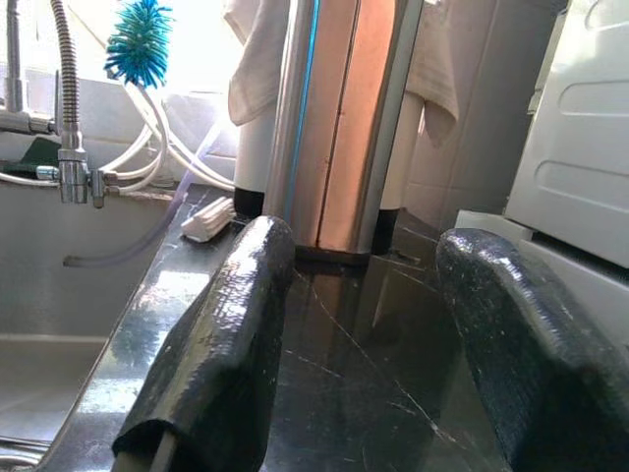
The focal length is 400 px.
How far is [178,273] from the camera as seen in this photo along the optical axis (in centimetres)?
27.1

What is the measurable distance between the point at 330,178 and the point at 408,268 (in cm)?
11.8

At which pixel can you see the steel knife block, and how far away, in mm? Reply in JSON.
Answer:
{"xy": [344, 118], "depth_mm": 314}

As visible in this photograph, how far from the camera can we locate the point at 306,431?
155 millimetres

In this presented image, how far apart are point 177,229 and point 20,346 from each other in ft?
1.06

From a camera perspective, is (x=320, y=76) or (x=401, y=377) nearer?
(x=401, y=377)

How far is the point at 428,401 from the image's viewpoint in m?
0.18

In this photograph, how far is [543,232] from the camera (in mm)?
455

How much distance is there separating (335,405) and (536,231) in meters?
0.40

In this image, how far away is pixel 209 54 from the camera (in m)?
0.55

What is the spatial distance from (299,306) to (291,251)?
176mm

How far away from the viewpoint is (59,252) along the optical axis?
18.69 inches

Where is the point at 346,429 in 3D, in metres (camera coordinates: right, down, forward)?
(0.013, 0.083, 0.159)

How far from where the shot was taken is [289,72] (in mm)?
316

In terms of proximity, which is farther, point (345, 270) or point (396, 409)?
point (345, 270)

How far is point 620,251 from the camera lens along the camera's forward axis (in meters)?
0.37

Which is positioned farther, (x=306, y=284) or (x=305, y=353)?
(x=306, y=284)

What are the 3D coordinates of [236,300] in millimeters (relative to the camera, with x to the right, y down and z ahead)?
(-13, 12, 63)
